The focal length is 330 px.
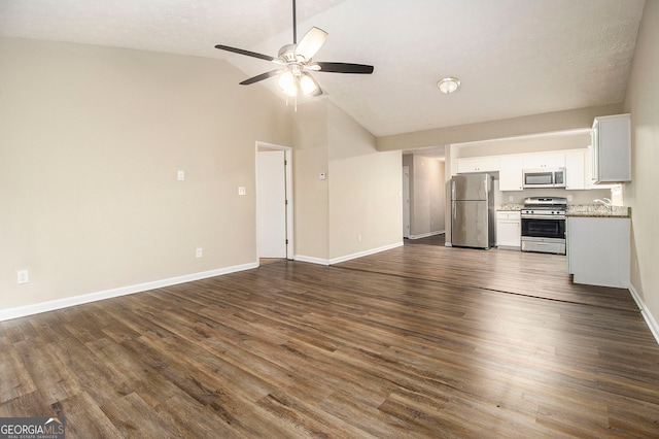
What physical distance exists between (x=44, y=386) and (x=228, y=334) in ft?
3.85

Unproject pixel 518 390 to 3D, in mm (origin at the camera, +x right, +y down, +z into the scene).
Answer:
(1089, 982, 1919)

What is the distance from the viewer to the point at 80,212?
3.73 metres

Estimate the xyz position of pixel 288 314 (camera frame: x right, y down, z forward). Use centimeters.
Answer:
(-40, 93, 326)

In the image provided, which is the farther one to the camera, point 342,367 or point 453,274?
point 453,274

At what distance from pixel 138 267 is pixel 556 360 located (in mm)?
4423

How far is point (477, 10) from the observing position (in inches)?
133

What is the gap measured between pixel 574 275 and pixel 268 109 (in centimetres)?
512

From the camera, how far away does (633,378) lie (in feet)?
6.63

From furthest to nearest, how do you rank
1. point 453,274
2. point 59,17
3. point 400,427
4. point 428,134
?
1. point 428,134
2. point 453,274
3. point 59,17
4. point 400,427

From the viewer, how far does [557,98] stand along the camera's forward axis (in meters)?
4.59

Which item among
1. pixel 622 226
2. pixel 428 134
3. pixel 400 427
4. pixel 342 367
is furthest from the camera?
pixel 428 134

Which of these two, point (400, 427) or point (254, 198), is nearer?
point (400, 427)

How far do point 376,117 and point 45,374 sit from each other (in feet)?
18.1

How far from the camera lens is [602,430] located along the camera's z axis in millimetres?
1574

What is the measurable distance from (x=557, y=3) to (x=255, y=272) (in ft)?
15.9

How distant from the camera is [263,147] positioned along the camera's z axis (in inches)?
241

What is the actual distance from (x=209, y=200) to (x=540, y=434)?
4.52m

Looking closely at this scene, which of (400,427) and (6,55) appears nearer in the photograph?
(400,427)

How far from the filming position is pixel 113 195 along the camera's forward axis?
3.96 metres

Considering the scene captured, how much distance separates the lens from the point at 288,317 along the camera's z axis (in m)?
3.18

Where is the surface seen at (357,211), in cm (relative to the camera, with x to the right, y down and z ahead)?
(54, -15, 640)

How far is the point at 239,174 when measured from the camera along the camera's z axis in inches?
208
